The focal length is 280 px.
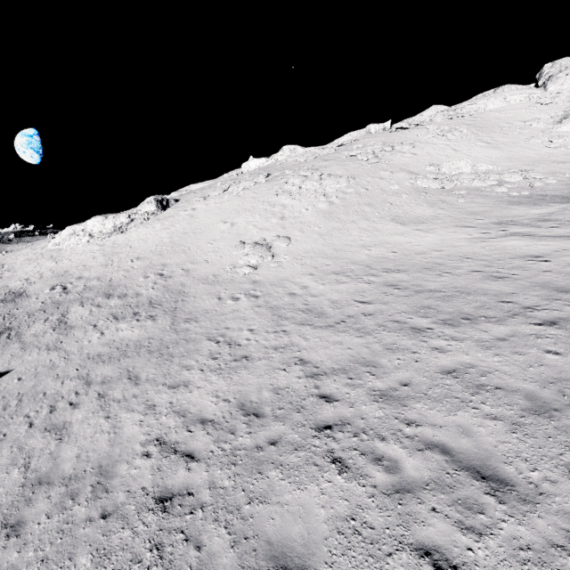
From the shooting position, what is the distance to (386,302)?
12.8 m

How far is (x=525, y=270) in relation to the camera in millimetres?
12781

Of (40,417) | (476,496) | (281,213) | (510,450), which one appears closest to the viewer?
(476,496)

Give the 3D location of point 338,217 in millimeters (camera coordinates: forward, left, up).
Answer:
(23297, -4405, 5497)

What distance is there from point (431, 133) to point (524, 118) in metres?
12.8

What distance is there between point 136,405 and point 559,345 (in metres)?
13.6

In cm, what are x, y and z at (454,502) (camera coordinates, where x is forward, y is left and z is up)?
(546, -325, -417)

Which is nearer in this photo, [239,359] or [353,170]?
[239,359]

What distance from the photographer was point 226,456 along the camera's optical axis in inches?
293

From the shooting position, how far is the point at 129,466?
7754 mm

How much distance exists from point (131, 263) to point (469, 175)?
3050 cm

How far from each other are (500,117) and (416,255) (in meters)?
39.2

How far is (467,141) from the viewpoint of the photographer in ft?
113

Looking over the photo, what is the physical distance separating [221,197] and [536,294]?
1191 inches

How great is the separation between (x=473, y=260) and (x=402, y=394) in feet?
33.3

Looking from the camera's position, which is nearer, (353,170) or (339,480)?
(339,480)

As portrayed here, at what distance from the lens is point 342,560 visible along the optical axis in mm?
5008

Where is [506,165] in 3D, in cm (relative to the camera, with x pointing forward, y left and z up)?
(2783, -2161, 1170)

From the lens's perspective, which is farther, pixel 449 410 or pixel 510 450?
pixel 449 410

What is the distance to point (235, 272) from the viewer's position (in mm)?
19250

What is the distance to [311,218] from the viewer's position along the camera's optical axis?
24078 millimetres

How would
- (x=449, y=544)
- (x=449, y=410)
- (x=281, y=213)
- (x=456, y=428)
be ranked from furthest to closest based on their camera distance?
1. (x=281, y=213)
2. (x=449, y=410)
3. (x=456, y=428)
4. (x=449, y=544)

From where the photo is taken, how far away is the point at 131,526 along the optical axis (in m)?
6.27
